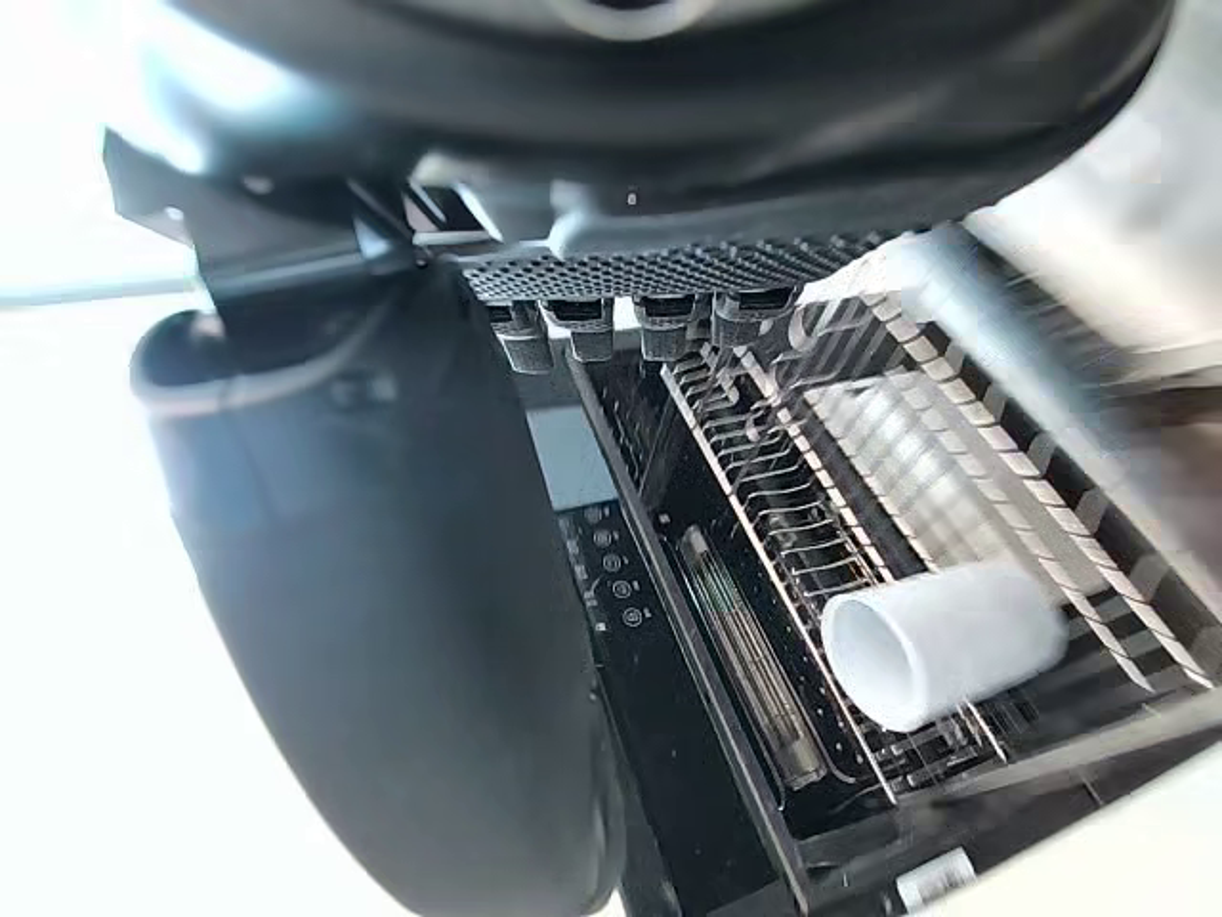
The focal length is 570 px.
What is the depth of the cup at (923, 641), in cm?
37.4
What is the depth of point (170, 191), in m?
0.047
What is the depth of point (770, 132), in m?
0.046
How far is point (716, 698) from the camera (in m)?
0.440
